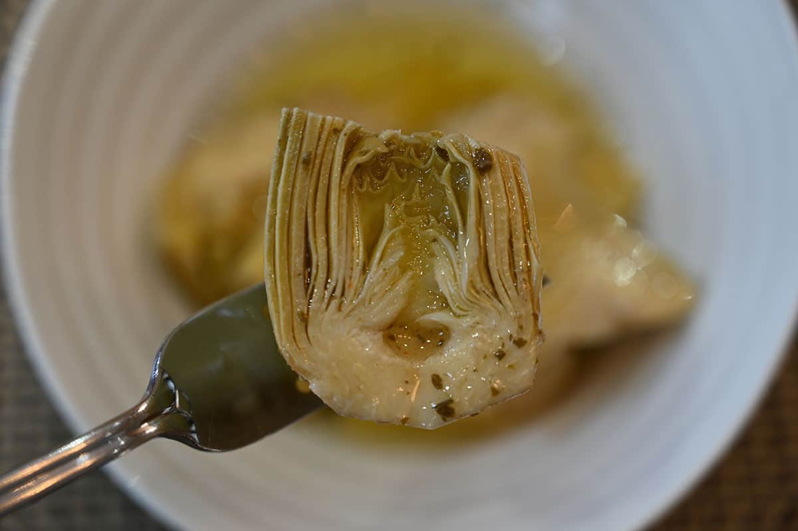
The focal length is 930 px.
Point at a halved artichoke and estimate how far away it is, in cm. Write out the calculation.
Location: (401, 269)
Endpoints: (306, 111), (480, 408)
Span in the image = sqrt((480 - 306)^2 + (408 - 111)^2) = 344 px
Actual span: about 4.6 cm
Depth = focal length * actual span / span in the image = 930 * 4.6 / 344 = 12.4 cm
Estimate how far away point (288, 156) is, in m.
0.12
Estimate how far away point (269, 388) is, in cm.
14.2
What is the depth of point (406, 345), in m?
0.13
